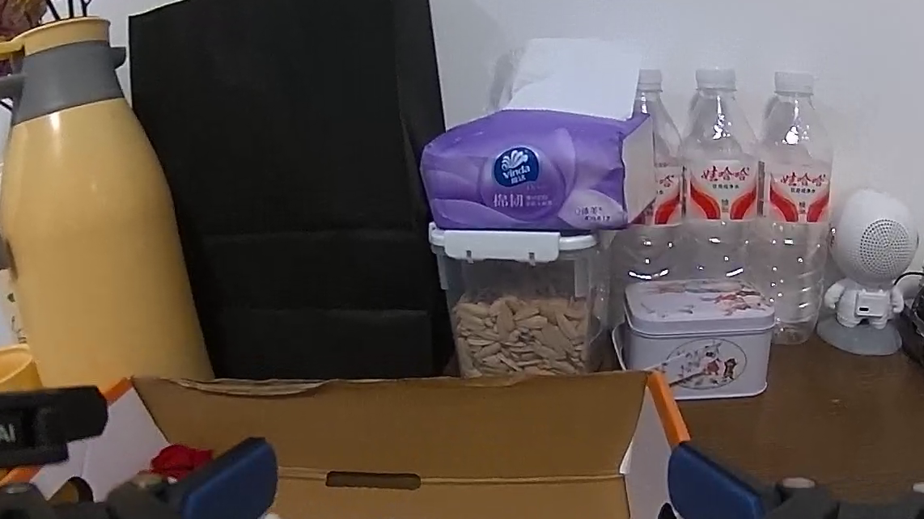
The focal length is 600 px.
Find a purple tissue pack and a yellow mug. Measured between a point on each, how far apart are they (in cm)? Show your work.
Purple tissue pack: at (510, 169), depth: about 36.5 cm
Yellow mug: at (16, 373), depth: about 35.0 cm
Difference across the image: about 38.8 cm
Depth difference = 36.5 - 35.0 = 1.5 cm
Total distance = sqrt(difference across the image^2 + depth difference^2) = sqrt(38.8^2 + 1.5^2) = 38.8 cm
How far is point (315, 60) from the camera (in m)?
0.390
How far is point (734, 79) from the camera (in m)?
0.417
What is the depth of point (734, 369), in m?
0.393
